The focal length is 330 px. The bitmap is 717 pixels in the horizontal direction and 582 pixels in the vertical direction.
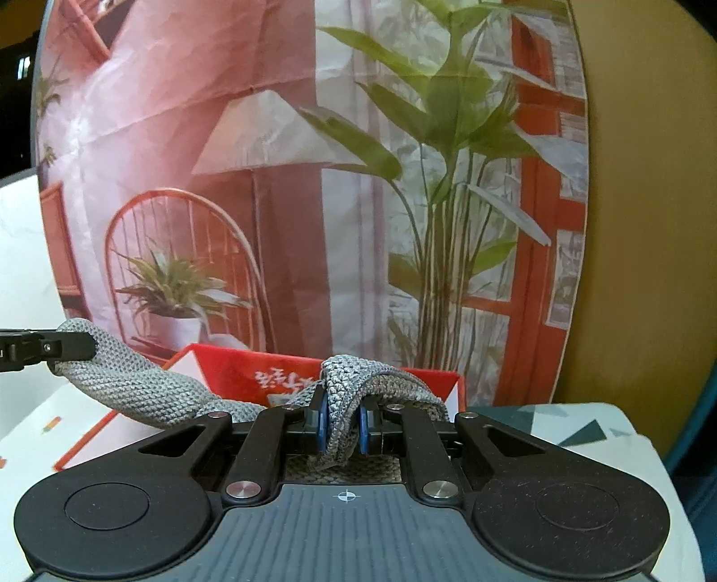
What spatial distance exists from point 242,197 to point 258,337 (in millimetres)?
248

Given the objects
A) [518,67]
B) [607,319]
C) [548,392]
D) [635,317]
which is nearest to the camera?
[518,67]

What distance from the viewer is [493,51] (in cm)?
32.2

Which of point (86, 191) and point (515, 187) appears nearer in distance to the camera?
point (515, 187)

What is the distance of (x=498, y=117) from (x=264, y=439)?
1.527 ft

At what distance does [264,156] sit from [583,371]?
62.0 cm

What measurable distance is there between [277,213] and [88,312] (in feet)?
2.063

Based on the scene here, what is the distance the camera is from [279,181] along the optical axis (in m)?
0.464

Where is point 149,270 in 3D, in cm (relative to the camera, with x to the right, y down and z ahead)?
(-39.0, -8.3, 58.4)

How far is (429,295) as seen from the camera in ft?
1.613

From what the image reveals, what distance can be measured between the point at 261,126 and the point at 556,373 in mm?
609

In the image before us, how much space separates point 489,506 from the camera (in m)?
0.049

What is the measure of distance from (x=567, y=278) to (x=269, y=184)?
1.532 feet

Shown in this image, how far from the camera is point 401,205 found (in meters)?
0.447

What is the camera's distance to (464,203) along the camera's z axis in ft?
1.384

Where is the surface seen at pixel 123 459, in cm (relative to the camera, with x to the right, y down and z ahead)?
(-4.9, 3.2, 5.7)

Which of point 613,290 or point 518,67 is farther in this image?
point 613,290

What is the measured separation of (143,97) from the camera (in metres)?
0.443

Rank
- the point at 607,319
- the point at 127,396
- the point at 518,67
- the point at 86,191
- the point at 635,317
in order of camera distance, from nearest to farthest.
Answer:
the point at 127,396 < the point at 518,67 < the point at 635,317 < the point at 607,319 < the point at 86,191

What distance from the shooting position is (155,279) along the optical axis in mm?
589

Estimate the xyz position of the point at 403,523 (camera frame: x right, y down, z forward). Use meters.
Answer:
(0.010, 0.036, 0.049)

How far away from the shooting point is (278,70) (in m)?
0.390

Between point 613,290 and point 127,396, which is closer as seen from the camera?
point 127,396
